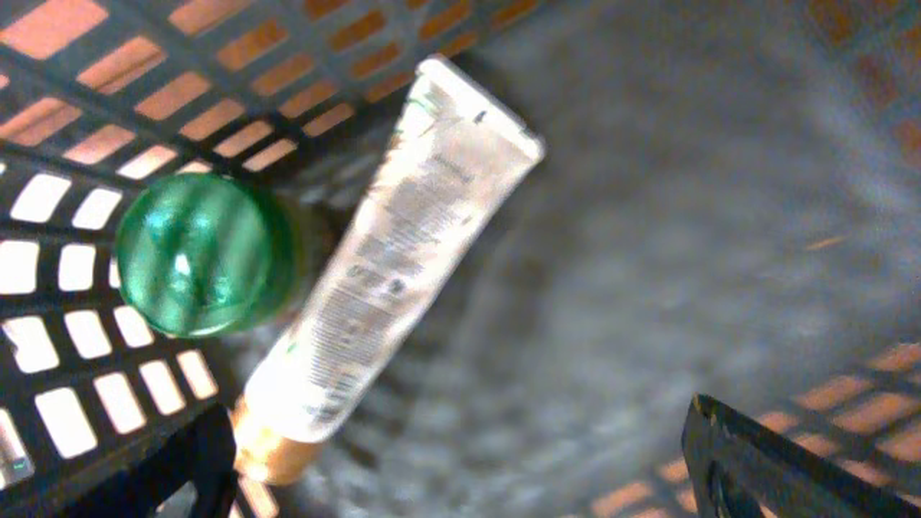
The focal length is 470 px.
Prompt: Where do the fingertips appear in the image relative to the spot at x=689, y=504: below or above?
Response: above

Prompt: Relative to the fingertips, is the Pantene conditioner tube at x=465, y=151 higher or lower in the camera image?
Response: higher

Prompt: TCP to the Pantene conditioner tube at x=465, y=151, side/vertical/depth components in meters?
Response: right 0.002 metres, up 0.021 metres, forward 0.149 metres

